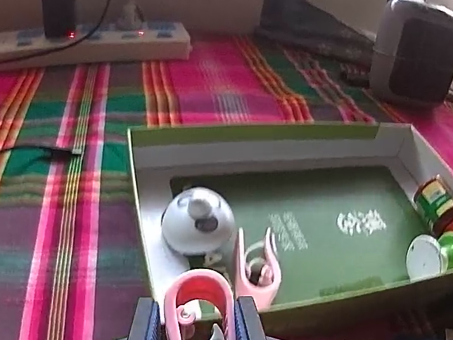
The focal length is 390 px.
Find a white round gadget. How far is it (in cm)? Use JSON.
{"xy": [197, 222], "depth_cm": 22.1}
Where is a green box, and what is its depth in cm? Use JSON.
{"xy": [331, 188], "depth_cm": 28.4}
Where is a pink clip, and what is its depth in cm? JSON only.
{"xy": [247, 285], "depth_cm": 19.3}
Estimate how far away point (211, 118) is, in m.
0.343
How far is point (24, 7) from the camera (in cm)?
45.8
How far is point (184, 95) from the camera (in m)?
0.369
